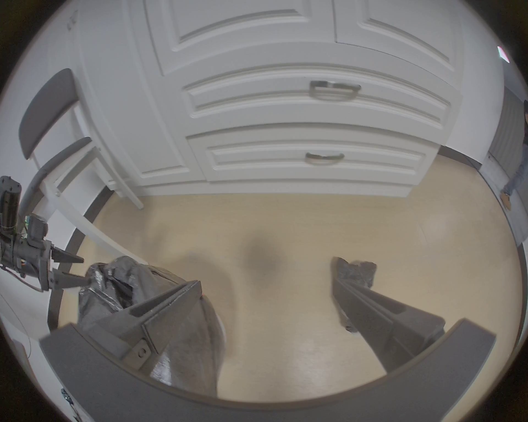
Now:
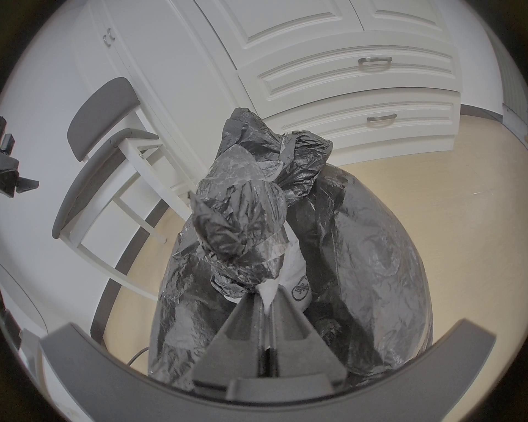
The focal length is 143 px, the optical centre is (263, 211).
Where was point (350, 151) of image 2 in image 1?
[282, 182]
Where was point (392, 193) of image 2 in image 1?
[309, 242]
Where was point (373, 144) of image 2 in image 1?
[310, 180]
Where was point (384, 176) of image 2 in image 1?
[309, 218]
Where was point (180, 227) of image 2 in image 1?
[115, 225]
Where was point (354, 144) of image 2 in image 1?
[286, 177]
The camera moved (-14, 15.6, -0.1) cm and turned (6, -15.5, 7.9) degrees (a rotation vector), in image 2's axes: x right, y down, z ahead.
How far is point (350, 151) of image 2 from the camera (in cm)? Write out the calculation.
Match in image 1: (282, 182)
Lens distortion: too large to triangulate
Depth by eye ~ 46.0 cm
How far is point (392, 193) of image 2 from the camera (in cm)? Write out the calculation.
Match in image 1: (309, 242)
Lens distortion: too large to triangulate
Depth by eye ~ 33.6 cm
